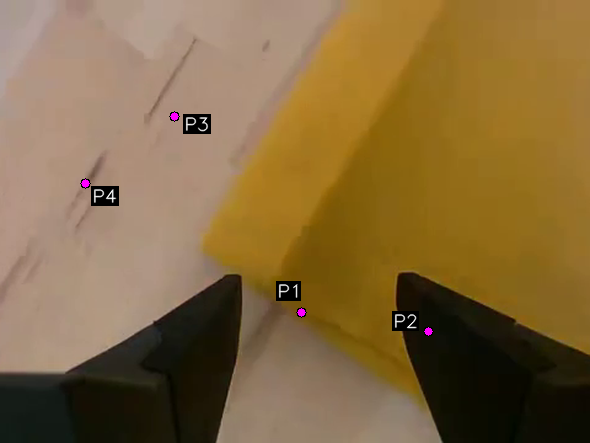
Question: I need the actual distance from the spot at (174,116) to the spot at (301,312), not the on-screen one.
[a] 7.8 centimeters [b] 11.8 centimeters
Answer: a

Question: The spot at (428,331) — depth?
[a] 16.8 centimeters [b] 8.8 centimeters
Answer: b

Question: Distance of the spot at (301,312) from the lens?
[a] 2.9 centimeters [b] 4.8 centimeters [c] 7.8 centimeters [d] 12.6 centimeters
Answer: d

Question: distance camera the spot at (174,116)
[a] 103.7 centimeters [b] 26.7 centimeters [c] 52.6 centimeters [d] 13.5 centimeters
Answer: d

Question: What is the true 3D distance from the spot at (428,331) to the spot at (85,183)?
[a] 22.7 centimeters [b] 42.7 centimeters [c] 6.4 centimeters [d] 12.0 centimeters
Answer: d

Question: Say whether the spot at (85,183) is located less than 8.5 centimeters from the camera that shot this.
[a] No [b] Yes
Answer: a

